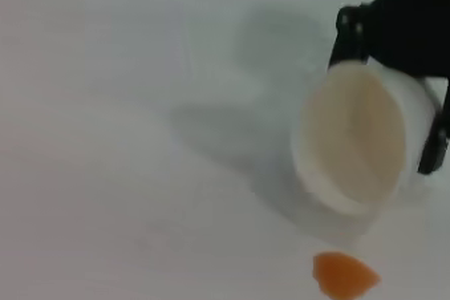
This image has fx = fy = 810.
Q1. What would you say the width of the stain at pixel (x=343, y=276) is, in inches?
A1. 1.2 in

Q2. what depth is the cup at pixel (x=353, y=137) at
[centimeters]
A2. 43.5 cm

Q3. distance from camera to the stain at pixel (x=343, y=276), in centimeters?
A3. 40.7 cm

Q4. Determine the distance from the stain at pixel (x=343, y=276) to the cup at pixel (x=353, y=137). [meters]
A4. 0.074 m

